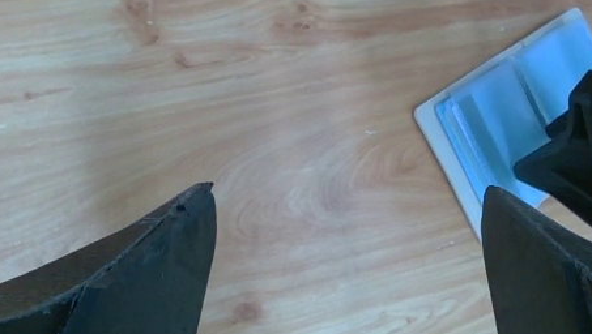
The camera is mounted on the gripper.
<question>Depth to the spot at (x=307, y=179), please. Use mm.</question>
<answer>Around 331 mm.</answer>
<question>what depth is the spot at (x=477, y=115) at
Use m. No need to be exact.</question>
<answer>Around 0.36 m.</answer>
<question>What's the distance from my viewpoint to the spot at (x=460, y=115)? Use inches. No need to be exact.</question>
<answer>Around 14 in.</answer>
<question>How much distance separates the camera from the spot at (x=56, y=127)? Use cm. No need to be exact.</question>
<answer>Around 29 cm.</answer>
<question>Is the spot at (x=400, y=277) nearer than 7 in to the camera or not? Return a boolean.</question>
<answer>False</answer>
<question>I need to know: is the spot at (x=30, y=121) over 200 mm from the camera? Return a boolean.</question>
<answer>True</answer>
